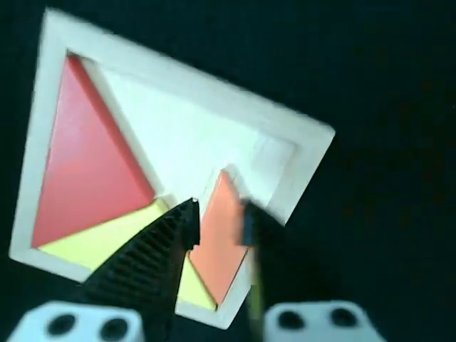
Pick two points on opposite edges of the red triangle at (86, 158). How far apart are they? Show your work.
Real size ≈ 4.3 cm
Endpoints: (48, 151), (140, 168)
Size in the image = √((140 − 48)² + (168 − 151)²) = 94 px
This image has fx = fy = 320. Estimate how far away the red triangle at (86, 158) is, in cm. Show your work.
Distance = focal length × real size / size in the image = 320 × 4.3 / 94 = 14.6 cm
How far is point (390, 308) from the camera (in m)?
0.180
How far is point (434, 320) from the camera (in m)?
0.182
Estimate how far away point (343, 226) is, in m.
0.162
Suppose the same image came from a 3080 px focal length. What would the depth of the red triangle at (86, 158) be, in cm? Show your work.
Distance = focal length × real size / size in the image = 3080 × 4.3 / 94 = 140.9 cm
